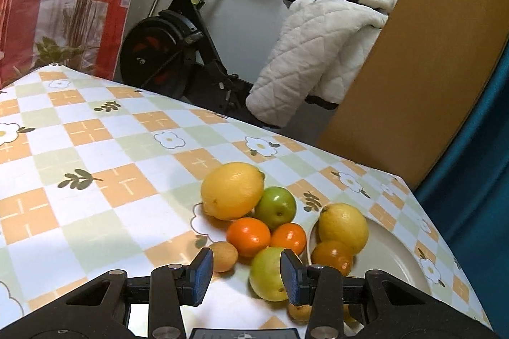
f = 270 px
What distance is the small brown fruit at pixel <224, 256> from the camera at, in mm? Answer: Roughly 220mm
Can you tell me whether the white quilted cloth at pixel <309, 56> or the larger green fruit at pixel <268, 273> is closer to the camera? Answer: The larger green fruit
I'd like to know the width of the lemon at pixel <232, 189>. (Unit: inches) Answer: Roughly 2.4in
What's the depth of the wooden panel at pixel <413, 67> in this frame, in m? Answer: Roughly 0.519m
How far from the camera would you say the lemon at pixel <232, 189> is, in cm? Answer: Roughly 24.9cm
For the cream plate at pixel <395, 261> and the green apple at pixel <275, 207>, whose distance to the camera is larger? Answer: The cream plate
